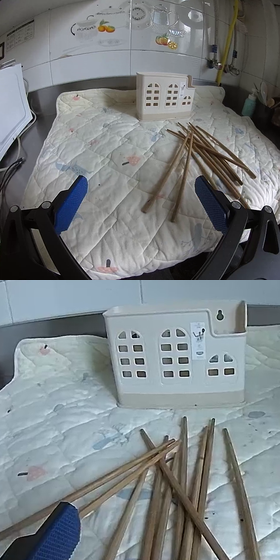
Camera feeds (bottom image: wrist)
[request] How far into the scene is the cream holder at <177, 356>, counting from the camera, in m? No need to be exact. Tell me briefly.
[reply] The range from the camera to the cream holder at <177, 356> is 0.41 meters.
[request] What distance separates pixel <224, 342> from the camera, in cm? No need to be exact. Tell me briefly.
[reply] Relative to the camera, pixel <224, 342> sits at a depth of 39 centimeters.
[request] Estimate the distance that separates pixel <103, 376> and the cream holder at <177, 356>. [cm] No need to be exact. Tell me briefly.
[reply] The distance from pixel <103, 376> to the cream holder at <177, 356> is 21 centimeters.
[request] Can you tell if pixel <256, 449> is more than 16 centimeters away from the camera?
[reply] Yes
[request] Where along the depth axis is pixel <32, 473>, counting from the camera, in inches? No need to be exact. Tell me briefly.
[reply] Pixel <32, 473> sits 14 inches from the camera.
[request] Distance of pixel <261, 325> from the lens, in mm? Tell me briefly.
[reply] In this image, the depth of pixel <261, 325> is roughly 504 millimeters.
